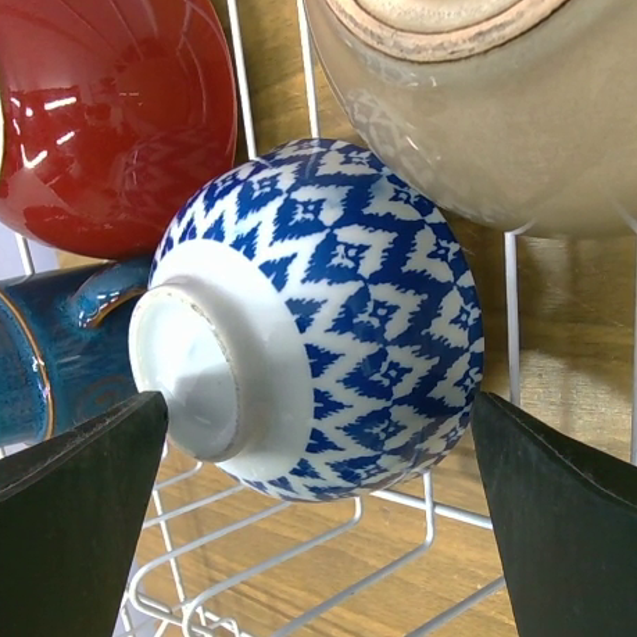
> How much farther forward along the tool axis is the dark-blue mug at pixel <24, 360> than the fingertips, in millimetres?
around 29 millimetres
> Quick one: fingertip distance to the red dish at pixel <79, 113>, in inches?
around 4.4 inches
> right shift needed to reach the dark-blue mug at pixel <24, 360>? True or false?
false
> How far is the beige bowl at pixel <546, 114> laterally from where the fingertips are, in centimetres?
3.6 centimetres right
